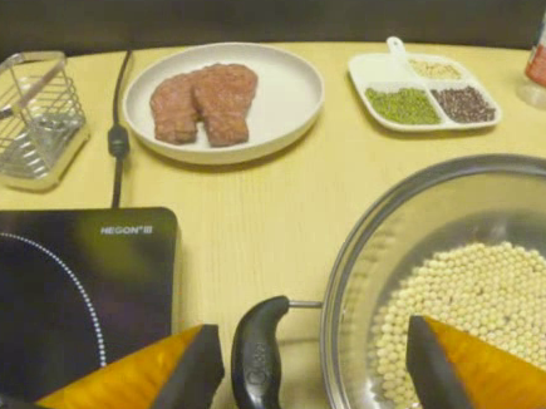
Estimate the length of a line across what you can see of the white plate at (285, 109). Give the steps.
Actual size ≈ 22.5 cm
Edges: (123, 103), (321, 103)
Apparent size = 321 − 123 = 198 px
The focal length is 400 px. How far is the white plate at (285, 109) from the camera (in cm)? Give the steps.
Depth = focal length × actual size / apparent size = 400 × 22.5 / 198 = 45.5 cm
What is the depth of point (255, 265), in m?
0.299
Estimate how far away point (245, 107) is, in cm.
43.7
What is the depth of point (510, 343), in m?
0.227
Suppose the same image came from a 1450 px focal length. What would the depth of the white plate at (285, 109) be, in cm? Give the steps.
Depth = focal length × actual size / apparent size = 1450 × 22.5 / 198 = 164.8 cm
